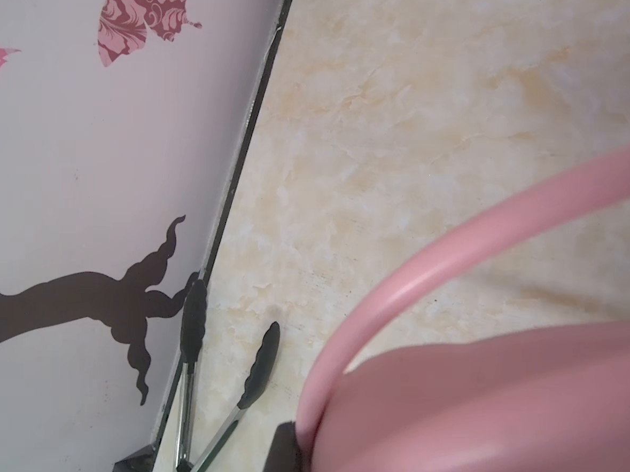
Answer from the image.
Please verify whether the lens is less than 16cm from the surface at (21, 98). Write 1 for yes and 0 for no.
0
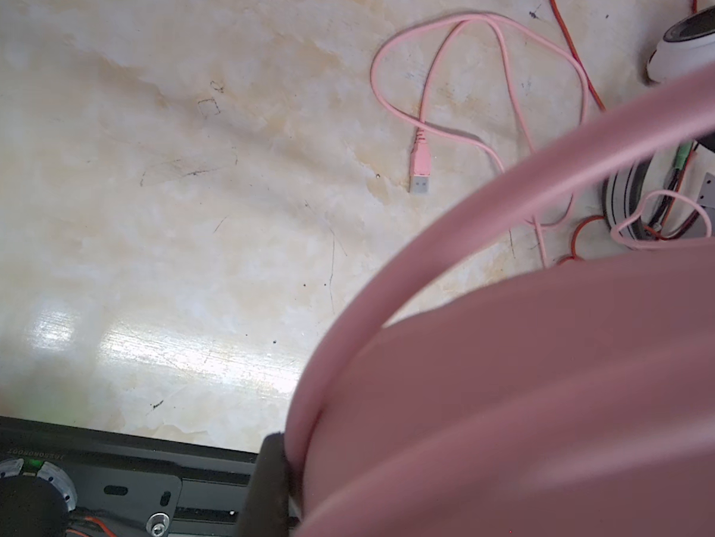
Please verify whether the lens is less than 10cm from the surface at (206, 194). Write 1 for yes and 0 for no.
0
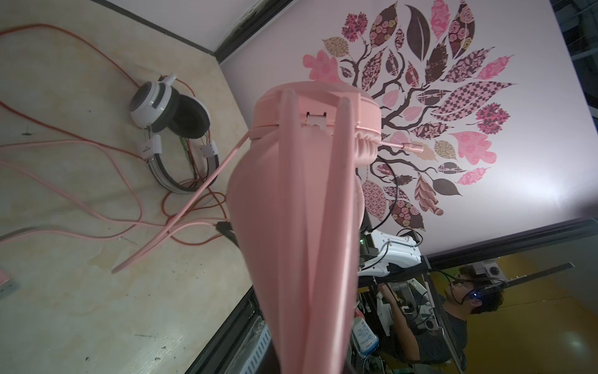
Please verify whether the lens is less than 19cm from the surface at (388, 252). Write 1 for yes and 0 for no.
0
